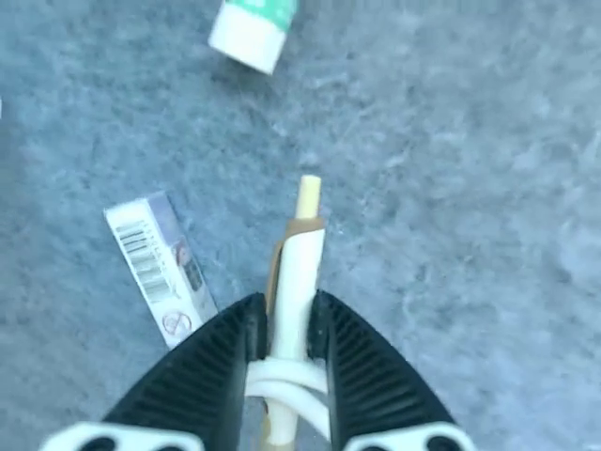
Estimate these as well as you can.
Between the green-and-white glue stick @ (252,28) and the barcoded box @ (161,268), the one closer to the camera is the green-and-white glue stick.
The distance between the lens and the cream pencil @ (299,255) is 0.123 meters.
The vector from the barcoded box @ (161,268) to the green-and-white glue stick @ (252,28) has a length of 0.081 meters.
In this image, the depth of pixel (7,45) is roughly 0.141 meters.
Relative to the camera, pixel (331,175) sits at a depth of 0.142 meters.
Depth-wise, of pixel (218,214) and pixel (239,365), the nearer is pixel (239,365).
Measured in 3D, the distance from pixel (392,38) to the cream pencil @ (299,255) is 0.072 meters.
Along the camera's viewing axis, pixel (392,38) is 0.130 meters out.
